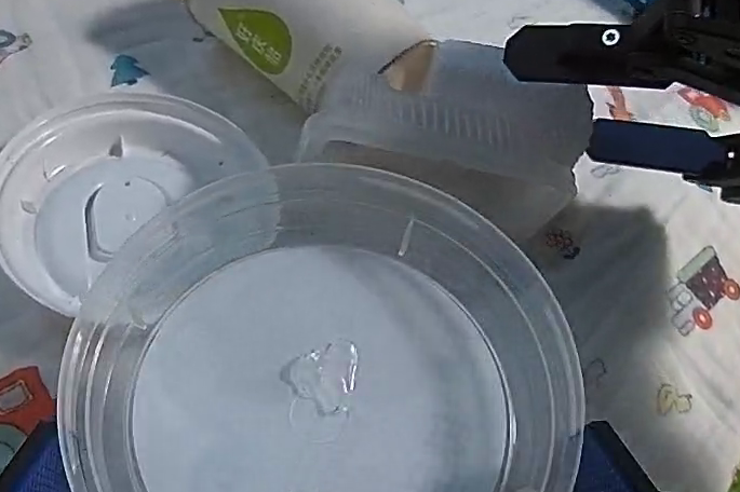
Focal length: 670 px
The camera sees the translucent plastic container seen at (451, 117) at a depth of twenty-one centimetres.
